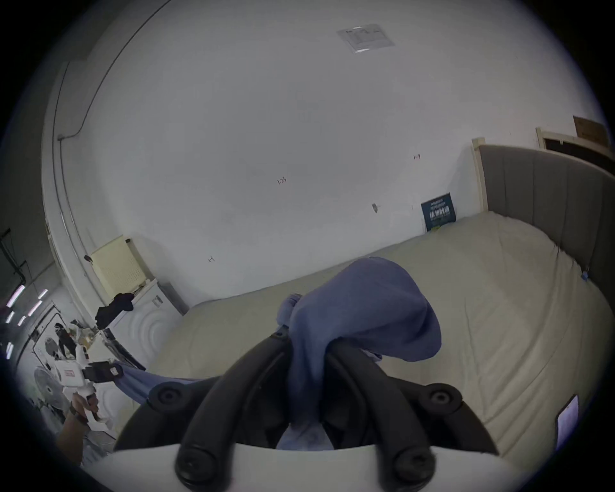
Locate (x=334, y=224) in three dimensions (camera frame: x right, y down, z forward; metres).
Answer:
(0.123, -0.101, 0.831)

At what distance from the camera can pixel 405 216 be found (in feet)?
2.506

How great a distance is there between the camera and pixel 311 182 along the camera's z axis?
765 mm

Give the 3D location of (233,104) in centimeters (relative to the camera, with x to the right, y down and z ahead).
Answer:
(-34.6, -66.9, 64.2)

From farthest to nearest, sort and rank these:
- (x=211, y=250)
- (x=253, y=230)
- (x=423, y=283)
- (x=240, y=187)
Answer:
(x=211, y=250)
(x=253, y=230)
(x=240, y=187)
(x=423, y=283)

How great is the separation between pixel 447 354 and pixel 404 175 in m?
0.699

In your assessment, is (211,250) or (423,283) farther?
(211,250)

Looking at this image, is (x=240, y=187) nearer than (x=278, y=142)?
No

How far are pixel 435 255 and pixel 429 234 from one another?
7.04 inches

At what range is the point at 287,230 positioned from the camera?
0.876 meters

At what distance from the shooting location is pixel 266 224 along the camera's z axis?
87.7cm

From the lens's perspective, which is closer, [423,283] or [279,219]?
[423,283]

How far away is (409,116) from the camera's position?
0.572 metres

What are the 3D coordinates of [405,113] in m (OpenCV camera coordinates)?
(0.419, -0.569, 0.569)

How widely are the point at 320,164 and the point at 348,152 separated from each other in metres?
0.132

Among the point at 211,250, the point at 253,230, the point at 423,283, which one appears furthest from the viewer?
the point at 211,250

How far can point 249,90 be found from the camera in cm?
60.7

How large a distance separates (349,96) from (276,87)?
0.322 m

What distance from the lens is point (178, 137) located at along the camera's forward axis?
2.385 ft

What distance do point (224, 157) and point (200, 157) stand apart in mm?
158

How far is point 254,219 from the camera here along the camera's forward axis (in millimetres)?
875

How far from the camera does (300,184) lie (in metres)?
0.776

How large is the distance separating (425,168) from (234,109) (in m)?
0.920
